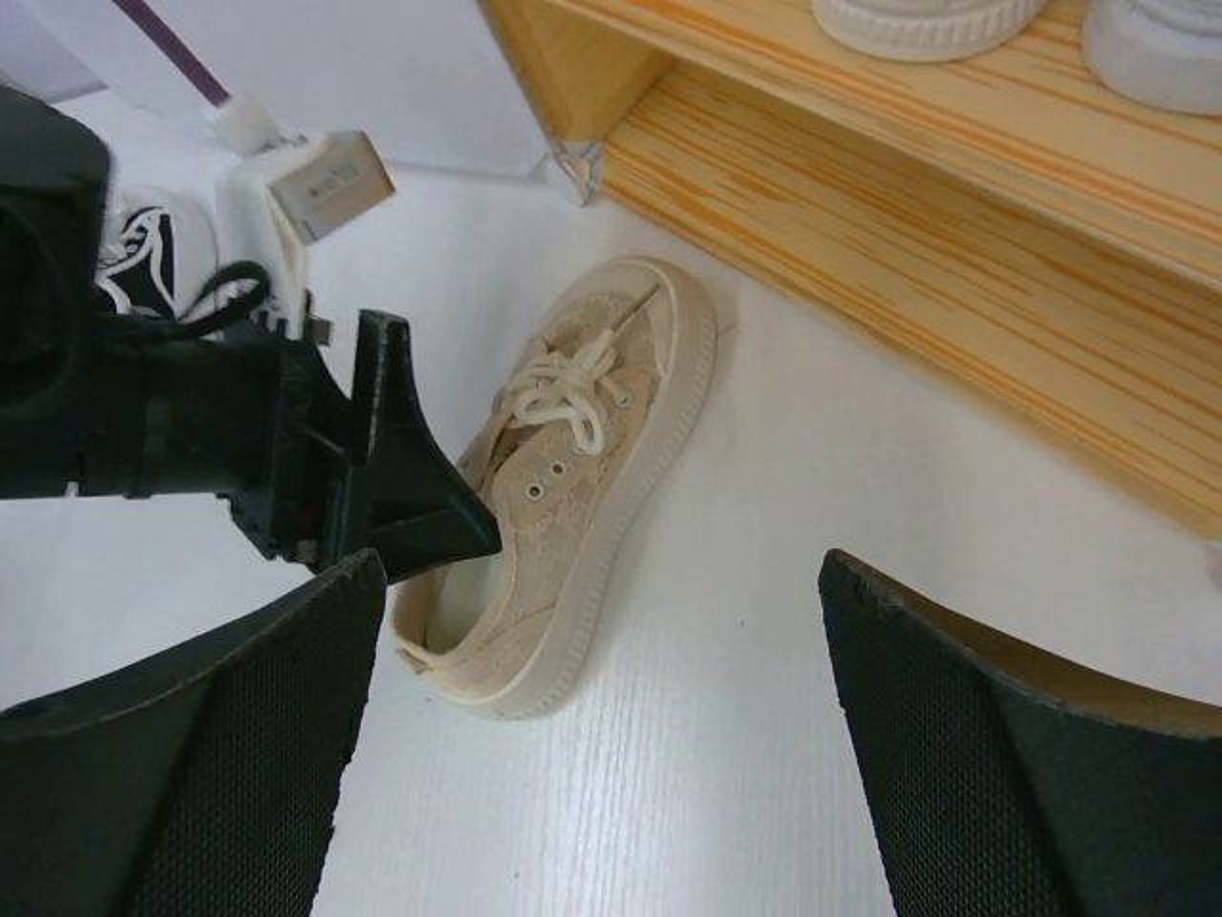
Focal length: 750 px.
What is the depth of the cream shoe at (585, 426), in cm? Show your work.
True size ≈ 22.9 cm
Opposite edges: (457, 704), (662, 260)
Size in the image = sqrt((662 - 457)^2 + (704 - 260)^2) = 489 px
Distance from the camera = focal length * true size / size in the image = 750 * 22.9 / 489 = 35.1 cm
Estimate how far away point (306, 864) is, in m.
0.110
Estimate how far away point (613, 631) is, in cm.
37.4
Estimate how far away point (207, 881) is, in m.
0.084
